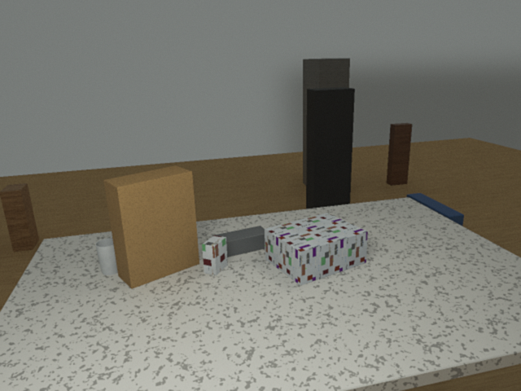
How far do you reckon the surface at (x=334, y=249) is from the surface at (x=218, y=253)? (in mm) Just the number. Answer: 282
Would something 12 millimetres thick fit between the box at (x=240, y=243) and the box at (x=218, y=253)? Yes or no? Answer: yes
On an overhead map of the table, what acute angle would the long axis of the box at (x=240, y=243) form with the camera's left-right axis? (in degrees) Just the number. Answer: 25
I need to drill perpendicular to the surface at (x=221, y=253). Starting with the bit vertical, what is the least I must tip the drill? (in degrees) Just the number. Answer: 90
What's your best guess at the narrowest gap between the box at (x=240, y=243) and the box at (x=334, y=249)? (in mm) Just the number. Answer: 55
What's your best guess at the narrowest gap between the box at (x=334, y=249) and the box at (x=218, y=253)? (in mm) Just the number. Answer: 101
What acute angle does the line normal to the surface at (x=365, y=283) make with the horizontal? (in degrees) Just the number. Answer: 90
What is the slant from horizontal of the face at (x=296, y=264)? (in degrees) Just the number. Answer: 90
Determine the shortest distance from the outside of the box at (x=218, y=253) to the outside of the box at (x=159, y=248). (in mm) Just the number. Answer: 37
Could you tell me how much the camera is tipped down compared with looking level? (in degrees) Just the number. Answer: 18
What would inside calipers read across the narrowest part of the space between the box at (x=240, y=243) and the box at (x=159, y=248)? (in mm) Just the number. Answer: 57
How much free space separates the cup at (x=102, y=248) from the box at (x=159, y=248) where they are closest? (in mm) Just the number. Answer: 15
